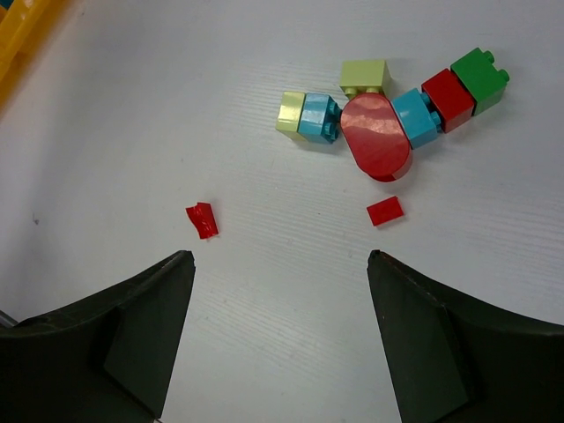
(1) If the gripper moved left, as seen from its wrist camera, would that carry it toward the red half-round @ 376,140?
Solution: no
(2) With pixel x growing to the right, is the x of the dark green brick @ 482,79 minus the x of the red half-round @ 376,140 positive or negative?
Solution: positive
(3) I want a half-size crop that includes the dark green brick @ 482,79. Which half do I discard, right or left?
Solution: left
